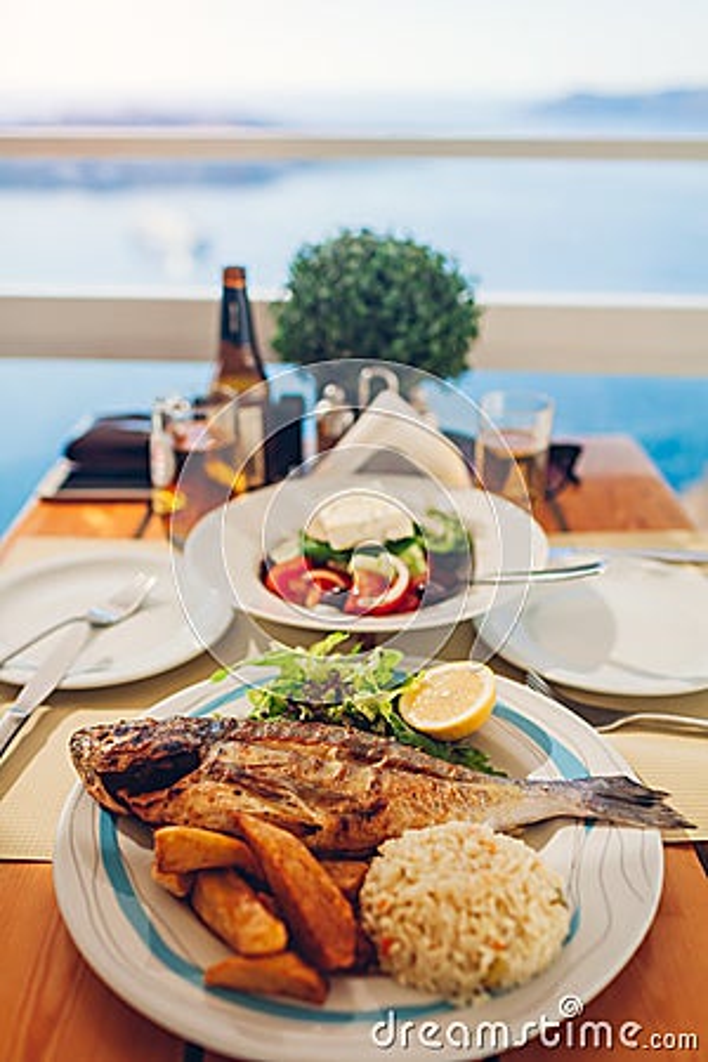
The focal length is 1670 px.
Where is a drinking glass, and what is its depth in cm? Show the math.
Position in the image: (192, 461)
Edges: (182, 543), (199, 404)
Size in pixels = sqrt((199 - 182)**2 + (543 - 404)**2) = 140 px
Real size ~ 11.5 cm
Depth = focal length * real size / size in pixels = 1670 * 11.5 / 140 = 137.2 cm
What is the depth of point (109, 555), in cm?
135.9
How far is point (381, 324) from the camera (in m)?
1.543
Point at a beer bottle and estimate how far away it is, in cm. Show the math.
Position in the image: (241, 376)
Edges: (230, 267), (253, 487)
Size in pixels = sqrt((253 - 230)**2 + (487 - 267)**2) = 221 px
Real size ~ 20.8 cm
Depth = focal length * real size / size in pixels = 1670 * 20.8 / 221 = 157.2 cm
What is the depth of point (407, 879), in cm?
92.3
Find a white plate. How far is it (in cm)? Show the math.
Position in the image: (298, 501)
Edges: (185, 553), (543, 543)
Size in pixels = sqrt((543 - 185)**2 + (553 - 543)**2) = 358 px
Real size ~ 27.2 cm
Depth = focal length * real size / size in pixels = 1670 * 27.2 / 358 = 126.9 cm
